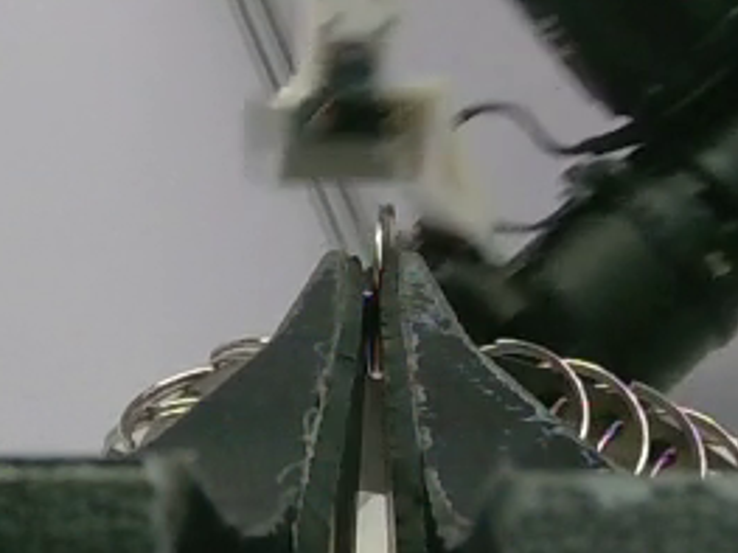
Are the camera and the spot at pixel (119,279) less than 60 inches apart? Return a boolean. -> True
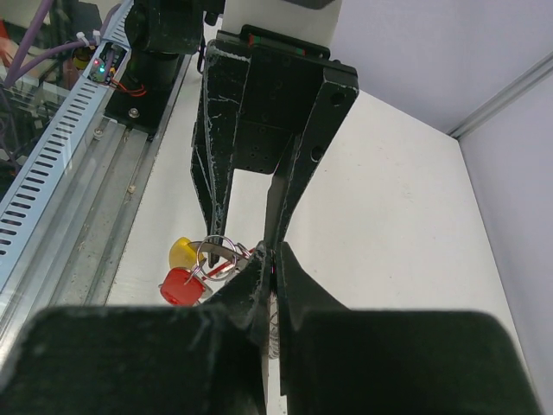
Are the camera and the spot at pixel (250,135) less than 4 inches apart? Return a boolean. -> False
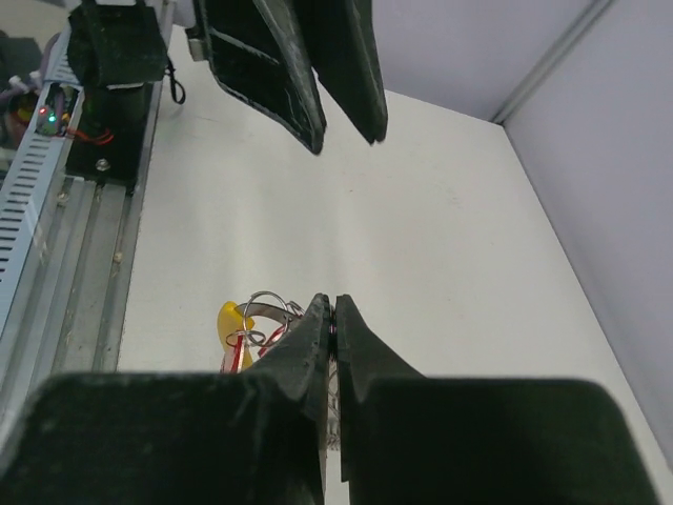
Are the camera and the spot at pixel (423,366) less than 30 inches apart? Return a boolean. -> True
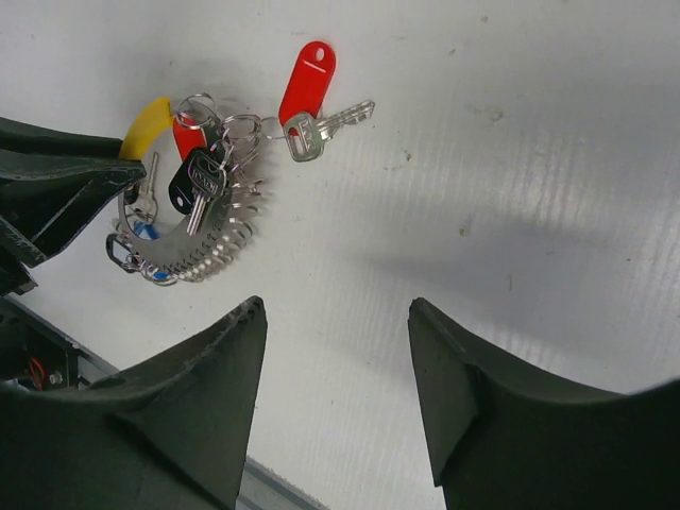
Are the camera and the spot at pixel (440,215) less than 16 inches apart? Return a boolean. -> True
